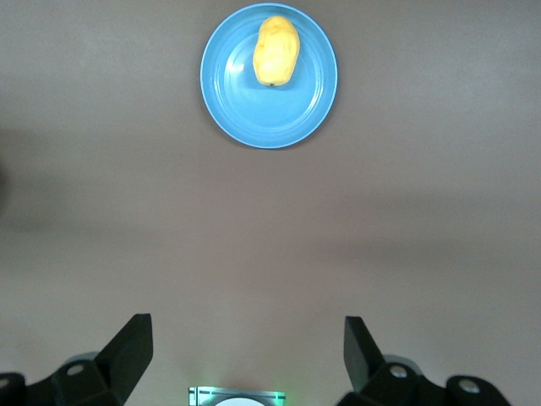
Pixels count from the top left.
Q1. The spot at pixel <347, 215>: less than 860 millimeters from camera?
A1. Yes.

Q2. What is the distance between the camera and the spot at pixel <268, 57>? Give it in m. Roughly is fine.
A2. 0.44 meters.

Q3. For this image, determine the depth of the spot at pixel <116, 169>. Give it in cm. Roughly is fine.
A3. 54 centimeters.

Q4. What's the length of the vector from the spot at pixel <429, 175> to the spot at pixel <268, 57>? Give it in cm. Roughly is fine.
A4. 31 centimeters.

